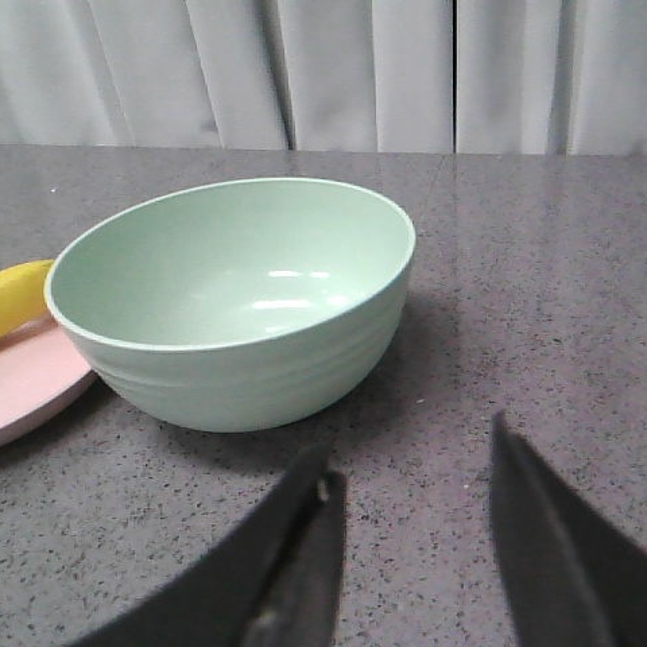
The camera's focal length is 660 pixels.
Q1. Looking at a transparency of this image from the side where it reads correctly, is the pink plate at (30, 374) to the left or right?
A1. left

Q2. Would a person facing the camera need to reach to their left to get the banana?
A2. no

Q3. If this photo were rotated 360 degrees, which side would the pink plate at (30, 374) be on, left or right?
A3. left

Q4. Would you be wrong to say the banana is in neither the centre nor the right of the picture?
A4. no

